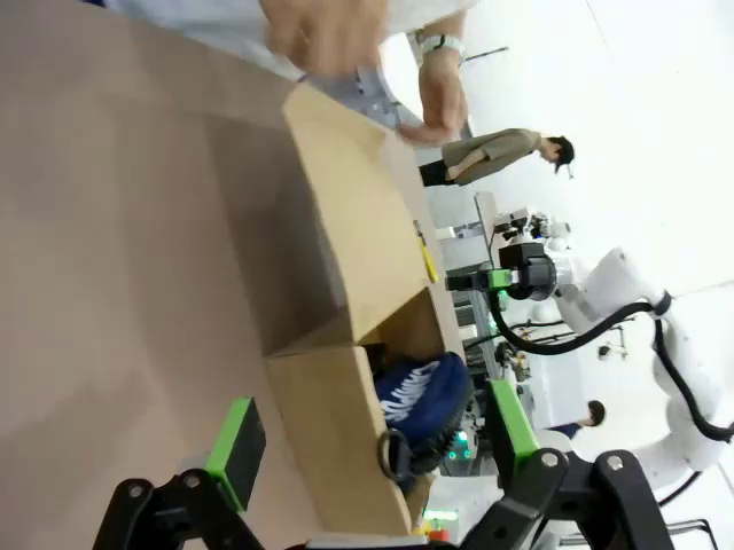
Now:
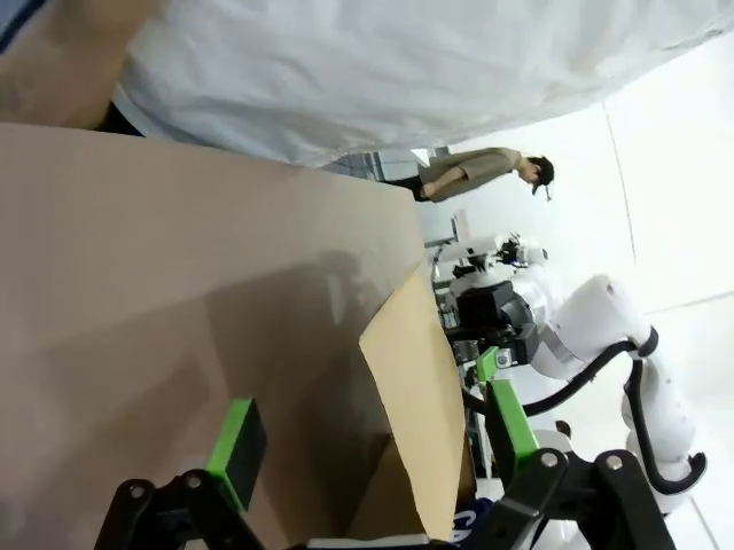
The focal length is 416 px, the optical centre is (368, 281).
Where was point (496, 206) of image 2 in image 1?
[520, 188]
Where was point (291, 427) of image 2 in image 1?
[254, 215]
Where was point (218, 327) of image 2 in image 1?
[206, 129]
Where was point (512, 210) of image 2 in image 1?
[536, 191]
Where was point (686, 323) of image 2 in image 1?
[714, 299]
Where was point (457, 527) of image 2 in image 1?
[416, 369]
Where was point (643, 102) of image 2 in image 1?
[659, 79]
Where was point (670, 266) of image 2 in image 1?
[695, 241]
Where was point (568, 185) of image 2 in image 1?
[590, 163]
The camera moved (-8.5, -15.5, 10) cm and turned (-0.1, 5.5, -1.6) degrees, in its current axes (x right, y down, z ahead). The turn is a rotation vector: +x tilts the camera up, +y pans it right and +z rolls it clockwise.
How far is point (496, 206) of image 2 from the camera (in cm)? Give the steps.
In image 1: (520, 188)
Lens distortion: too large to triangulate
Depth by eye ≈ 367.0 cm
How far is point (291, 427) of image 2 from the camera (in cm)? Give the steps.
In image 1: (254, 215)
Lens distortion: too large to triangulate
Depth by eye ≈ 24.6 cm
